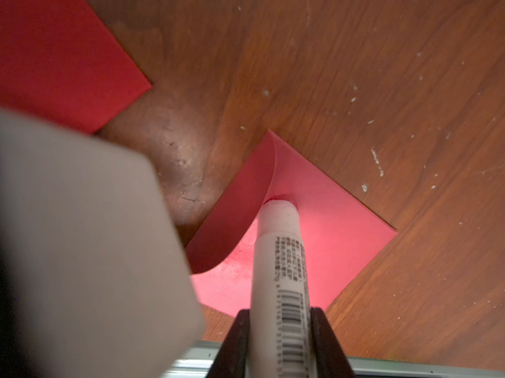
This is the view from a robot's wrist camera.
left or right from the gripper to the red envelope located at (56,69): Left.
fingertip-to-white glue stick distance: 1.2 in.
vertical TCP jog to the red envelope located at (56,69) in wrist frame: Up: 3.5 in.
